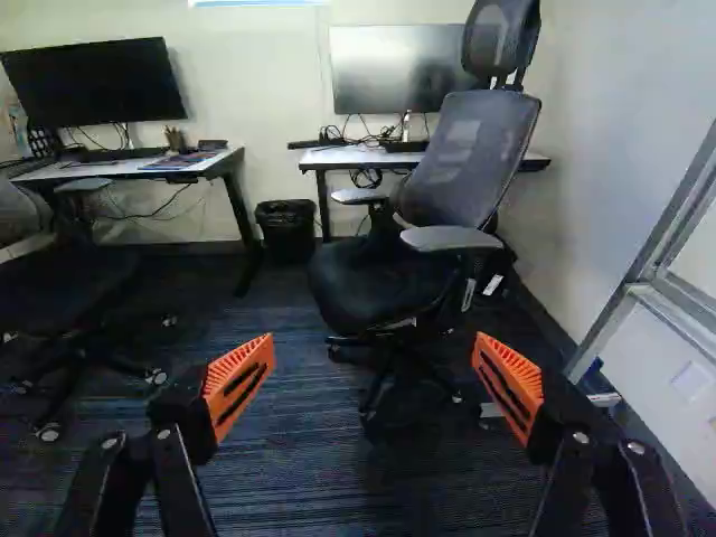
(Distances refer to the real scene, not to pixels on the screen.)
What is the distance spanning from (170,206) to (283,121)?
1029mm

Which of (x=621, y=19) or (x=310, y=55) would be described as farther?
(x=310, y=55)

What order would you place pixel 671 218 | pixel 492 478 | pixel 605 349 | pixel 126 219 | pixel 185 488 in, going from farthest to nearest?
pixel 126 219 > pixel 605 349 > pixel 492 478 > pixel 671 218 > pixel 185 488

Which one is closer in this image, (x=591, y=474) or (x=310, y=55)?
(x=591, y=474)

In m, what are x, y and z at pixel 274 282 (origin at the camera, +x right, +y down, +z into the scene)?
(-0.610, 0.014, 1.748)

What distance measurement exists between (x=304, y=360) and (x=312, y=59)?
159.2 cm

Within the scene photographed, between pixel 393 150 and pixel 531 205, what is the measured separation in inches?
32.38

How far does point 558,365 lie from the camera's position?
1230 mm

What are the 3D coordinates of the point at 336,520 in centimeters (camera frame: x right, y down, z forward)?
(-9.3, 71.2, 77.9)

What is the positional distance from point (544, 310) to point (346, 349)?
42.10 inches

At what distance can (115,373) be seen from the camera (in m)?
1.186

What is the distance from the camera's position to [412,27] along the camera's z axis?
1268mm

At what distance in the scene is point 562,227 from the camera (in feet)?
4.153

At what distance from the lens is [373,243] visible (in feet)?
3.360

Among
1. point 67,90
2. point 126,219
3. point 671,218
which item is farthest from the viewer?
point 126,219

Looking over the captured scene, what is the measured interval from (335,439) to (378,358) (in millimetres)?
395

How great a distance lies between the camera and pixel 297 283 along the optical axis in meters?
1.735

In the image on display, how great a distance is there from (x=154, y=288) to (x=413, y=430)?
69.73 inches

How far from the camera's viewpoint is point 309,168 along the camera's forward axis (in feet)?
4.064

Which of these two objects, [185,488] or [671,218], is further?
[671,218]

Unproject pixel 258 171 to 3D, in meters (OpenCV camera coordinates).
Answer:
(-0.722, -0.722, 1.767)

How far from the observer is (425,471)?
87.8 cm

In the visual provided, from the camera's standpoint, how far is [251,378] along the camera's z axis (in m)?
0.161
